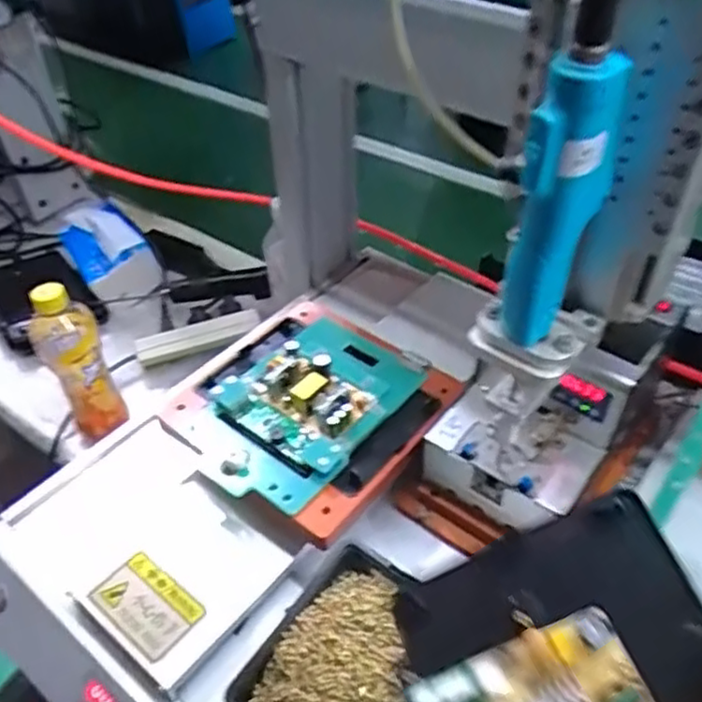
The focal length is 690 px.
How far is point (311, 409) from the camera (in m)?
0.568
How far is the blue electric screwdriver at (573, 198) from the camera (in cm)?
36.3
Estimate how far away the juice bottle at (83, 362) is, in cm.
78.4
